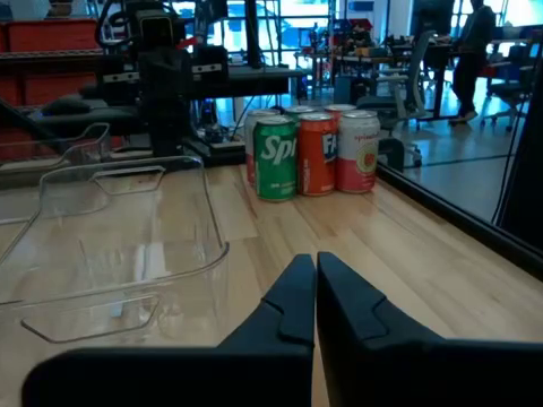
Query: Tell me how far the end effector's fingertips are from the green can at (274,133). A rough figure will do.
Result: 429 millimeters in a straight line.
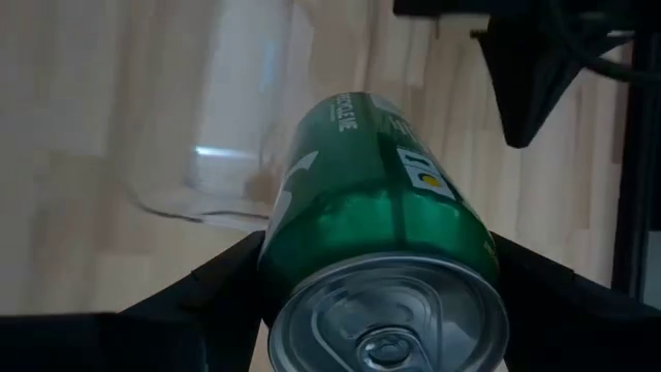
Query: Tell me how far the end effector's fingertips are from the green soda can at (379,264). A rough figure will do.
Result: 40 millimeters in a straight line.
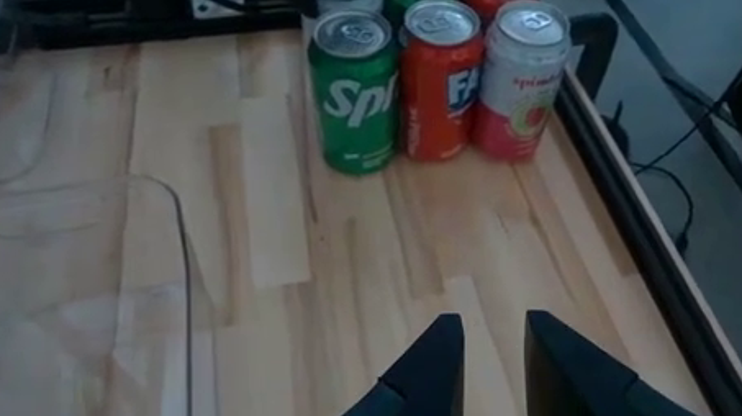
Query: Tell me how far the end effector's fingertips are from the green can at (352,53). A rough figure will do.
Result: 293 millimeters in a straight line.
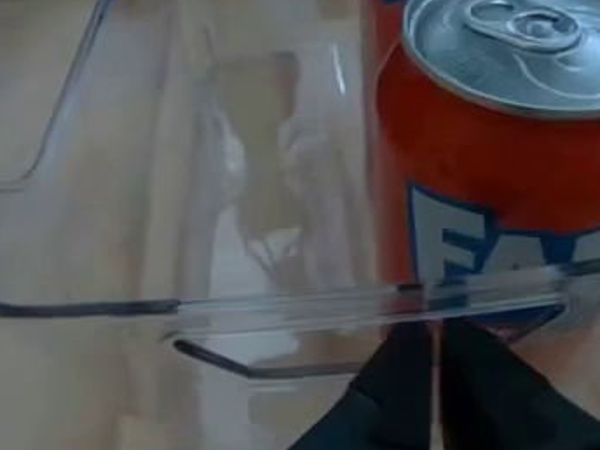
Query: Tell me how far the end effector's fingertips are from the red can at (531,103). A rough figure will do.
Result: 49 millimeters in a straight line.
